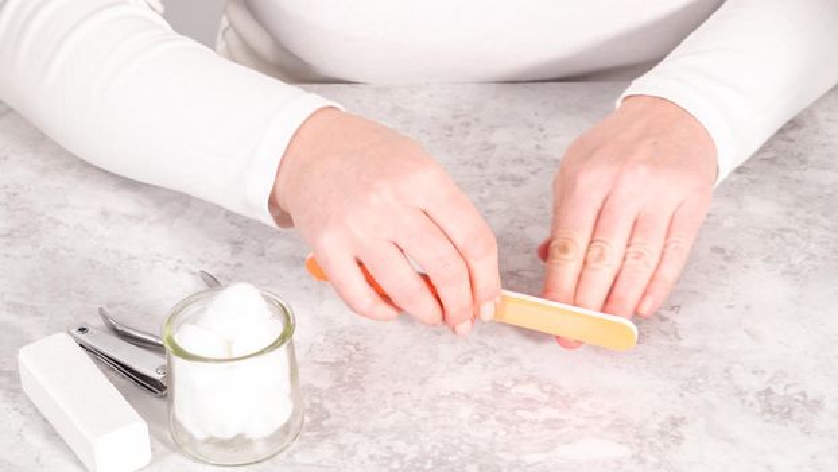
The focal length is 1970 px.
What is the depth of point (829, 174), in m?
1.162
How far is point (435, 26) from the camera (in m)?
1.243
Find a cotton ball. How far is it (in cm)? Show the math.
Pixel: (235, 310)
Endpoints: (201, 325), (263, 298)
Span in pixels = √((263 - 201)² + (325 - 298)²) = 68 px
Physical span ≈ 3.2 cm
Depth = focal length · physical span / span in pixels = 1970 · 3.2 / 68 = 92.7 cm
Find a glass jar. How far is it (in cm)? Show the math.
Pixel: (233, 393)
Endpoints: (201, 291), (255, 461)
Span in pixels = √((255 - 201)² + (461 - 291)²) = 178 px
Physical span ≈ 8.4 cm
Depth = focal length · physical span / span in pixels = 1970 · 8.4 / 178 = 93.0 cm
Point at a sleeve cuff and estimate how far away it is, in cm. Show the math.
Pixel: (274, 155)
Endpoints: (251, 217), (303, 93)
Span in pixels = √((303 - 251)² + (217 - 93)²) = 134 px
Physical span ≈ 7.3 cm
Depth = focal length · physical span / span in pixels = 1970 · 7.3 / 134 = 107.3 cm
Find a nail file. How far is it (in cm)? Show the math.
Pixel: (540, 316)
Endpoints: (306, 264), (635, 337)
Span in pixels = √((635 - 306)² + (337 - 264)²) = 337 px
Physical span ≈ 16.9 cm
Depth = focal length · physical span / span in pixels = 1970 · 16.9 / 337 = 98.8 cm
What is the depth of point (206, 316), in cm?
93.0
